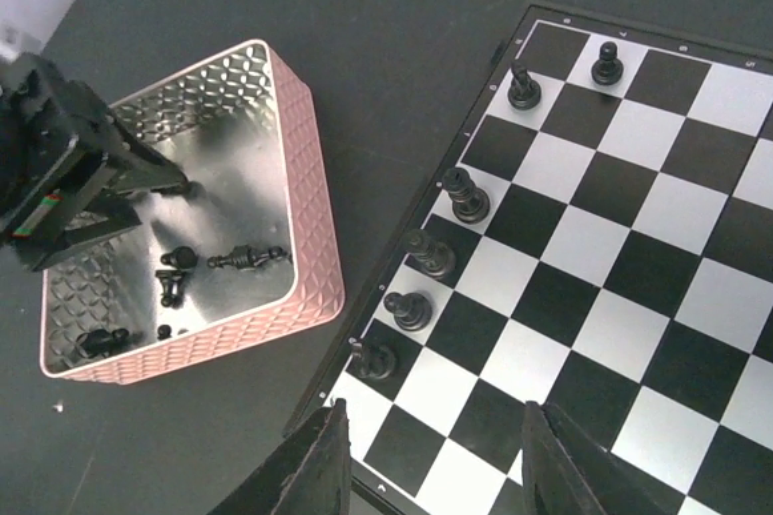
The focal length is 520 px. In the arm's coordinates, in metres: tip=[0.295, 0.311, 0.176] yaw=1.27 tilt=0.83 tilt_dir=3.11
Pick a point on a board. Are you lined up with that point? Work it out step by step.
Board: pixel (652, 280)
Where the gripper would land if it went straight down: (532, 434)
Gap right in the picture: about 0.059 m
Gap up in the picture: about 0.065 m
Picture right, in the arm's axes = (cos(yaw), sin(yaw)) = (cos(1.27), sin(1.27)) = (0.296, 0.955)
Picture up, in the arm's axes = (-sin(yaw), cos(yaw)) = (-0.955, 0.296)
Move = gap right * picture right + gap up * picture up = 0.059 * (0.296, 0.955) + 0.065 * (-0.955, 0.296) = (-0.045, 0.076) m
Goal = tip + move = (0.295, 0.311) + (-0.045, 0.076) = (0.250, 0.387) m
Length of the move = sqrt((-0.045)^2 + 0.076^2) = 0.088 m
Lined up (within 0.02 m)? 0.088 >= 0.02, so no
